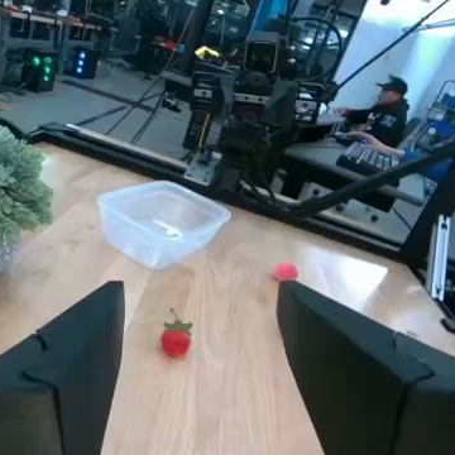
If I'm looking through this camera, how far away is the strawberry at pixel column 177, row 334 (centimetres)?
37.0 centimetres
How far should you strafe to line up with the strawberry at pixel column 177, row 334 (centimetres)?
0.2 centimetres to the left
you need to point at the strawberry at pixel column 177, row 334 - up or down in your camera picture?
down
